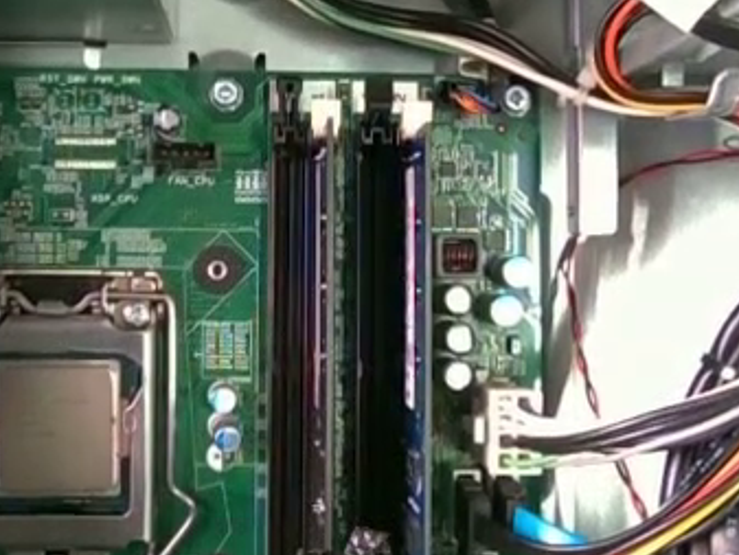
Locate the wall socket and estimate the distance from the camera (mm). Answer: No wall socket in view, so I can't say.
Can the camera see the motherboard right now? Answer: Yes
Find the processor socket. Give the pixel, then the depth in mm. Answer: (55, 426), 200 mm
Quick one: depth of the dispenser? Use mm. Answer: No dispenser in view, so I can't say.
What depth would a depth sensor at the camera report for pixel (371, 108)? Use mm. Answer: 202 mm
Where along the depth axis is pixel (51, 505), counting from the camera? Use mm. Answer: 202 mm
